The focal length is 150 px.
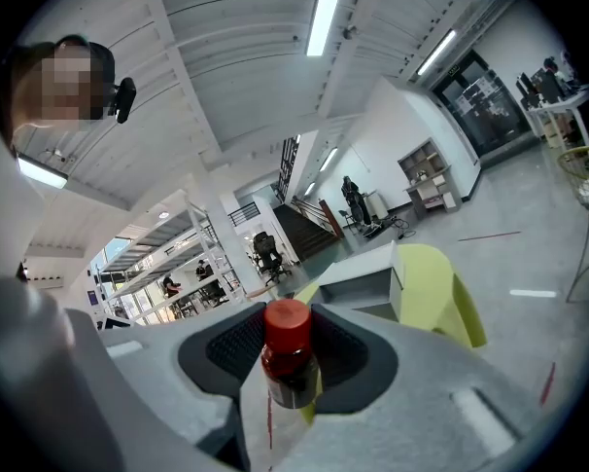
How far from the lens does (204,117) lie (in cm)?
129.7

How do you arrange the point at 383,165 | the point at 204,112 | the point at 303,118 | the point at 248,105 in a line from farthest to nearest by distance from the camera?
1. the point at 383,165
2. the point at 303,118
3. the point at 248,105
4. the point at 204,112

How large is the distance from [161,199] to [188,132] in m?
1.22

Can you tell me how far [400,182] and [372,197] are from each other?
81.6 centimetres

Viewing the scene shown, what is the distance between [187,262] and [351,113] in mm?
4350

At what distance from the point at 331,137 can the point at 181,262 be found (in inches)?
178.33

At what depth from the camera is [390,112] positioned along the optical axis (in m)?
2.16

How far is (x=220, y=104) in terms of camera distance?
1.39m

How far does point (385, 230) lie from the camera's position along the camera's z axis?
2.46m

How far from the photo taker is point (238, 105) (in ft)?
5.10

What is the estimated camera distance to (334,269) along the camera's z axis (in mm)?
502

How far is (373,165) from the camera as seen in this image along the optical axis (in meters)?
3.36

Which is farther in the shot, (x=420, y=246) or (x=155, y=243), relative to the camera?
(x=155, y=243)

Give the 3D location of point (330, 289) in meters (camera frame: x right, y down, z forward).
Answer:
(0.121, 0.178, 0.469)

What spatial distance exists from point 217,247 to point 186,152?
1.60 metres

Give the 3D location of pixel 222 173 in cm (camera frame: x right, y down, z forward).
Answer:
(-376.2, -323.3, 682.1)

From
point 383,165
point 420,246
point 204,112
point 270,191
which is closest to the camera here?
point 420,246

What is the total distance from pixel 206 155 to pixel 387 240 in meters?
3.47

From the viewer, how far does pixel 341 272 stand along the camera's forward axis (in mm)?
450

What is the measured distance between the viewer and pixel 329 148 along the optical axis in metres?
4.18

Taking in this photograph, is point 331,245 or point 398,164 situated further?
point 331,245

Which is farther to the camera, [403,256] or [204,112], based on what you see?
[204,112]

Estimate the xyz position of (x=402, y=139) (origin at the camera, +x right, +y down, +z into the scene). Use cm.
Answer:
(224.7, -196.4, 230.4)
